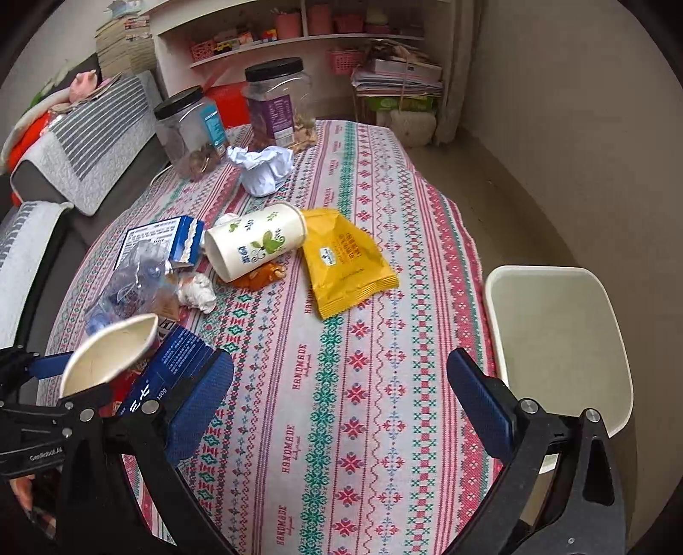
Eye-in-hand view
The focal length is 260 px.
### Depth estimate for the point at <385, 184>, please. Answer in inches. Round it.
roughly 14 inches

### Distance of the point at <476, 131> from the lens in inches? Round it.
roughly 31 inches

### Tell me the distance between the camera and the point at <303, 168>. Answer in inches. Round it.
roughly 15 inches

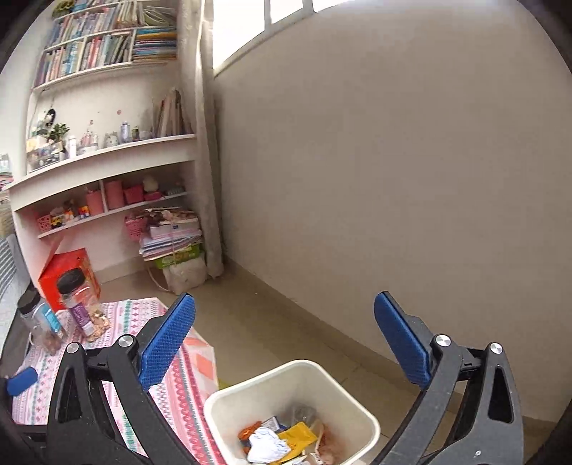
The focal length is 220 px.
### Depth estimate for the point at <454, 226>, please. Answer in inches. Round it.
roughly 13 inches

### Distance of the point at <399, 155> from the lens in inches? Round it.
roughly 15 inches

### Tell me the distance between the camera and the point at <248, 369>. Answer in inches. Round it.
roughly 24 inches

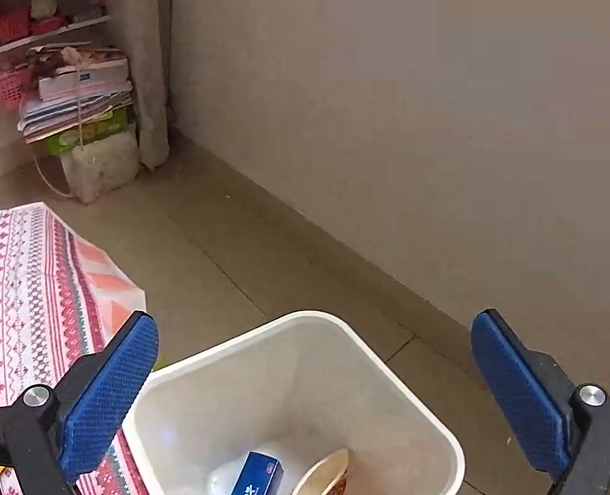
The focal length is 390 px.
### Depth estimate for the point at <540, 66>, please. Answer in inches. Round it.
roughly 13 inches

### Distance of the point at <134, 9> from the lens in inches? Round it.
roughly 29 inches

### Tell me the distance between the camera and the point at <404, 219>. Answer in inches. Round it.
roughly 23 inches

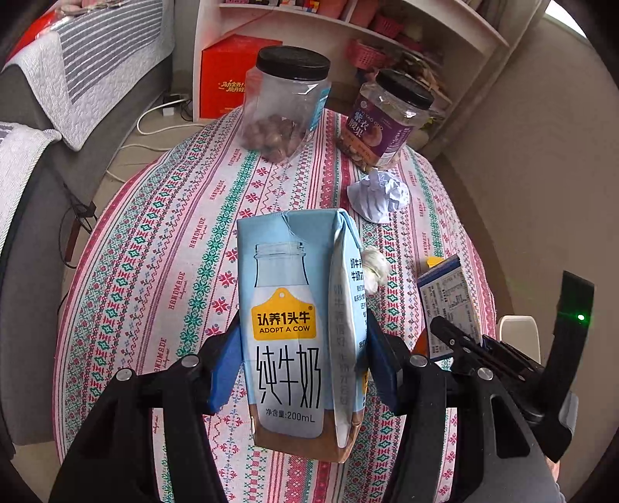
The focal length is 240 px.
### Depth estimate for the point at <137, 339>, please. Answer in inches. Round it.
roughly 7 inches

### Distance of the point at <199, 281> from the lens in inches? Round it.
roughly 9 inches

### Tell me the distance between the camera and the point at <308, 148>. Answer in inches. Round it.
roughly 14 inches

